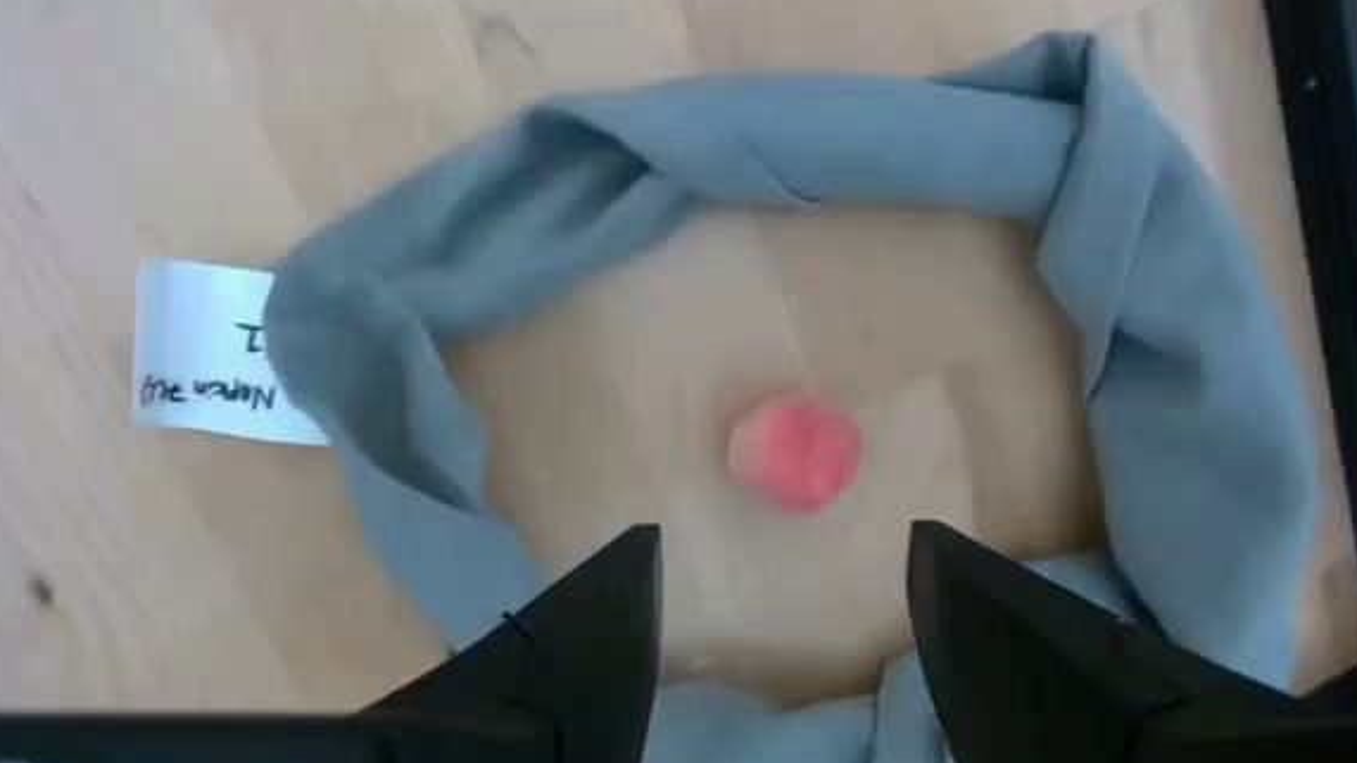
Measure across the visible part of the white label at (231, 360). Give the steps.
Real size ≈ 3.5 cm
Edges: (226, 433), (239, 267)
Size in pixels = √((239 - 226)² + (433 - 267)²) = 167 px
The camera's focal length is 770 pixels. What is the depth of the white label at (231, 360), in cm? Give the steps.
Distance from the camera = focal length · real size / size in pixels = 770 · 3.5 / 167 = 16.1 cm
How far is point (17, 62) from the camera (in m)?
0.149
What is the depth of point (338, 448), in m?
0.147
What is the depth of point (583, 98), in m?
0.149
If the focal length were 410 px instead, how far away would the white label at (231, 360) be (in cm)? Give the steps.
Distance from the camera = focal length · real size / size in pixels = 410 · 3.5 / 167 = 8.6 cm
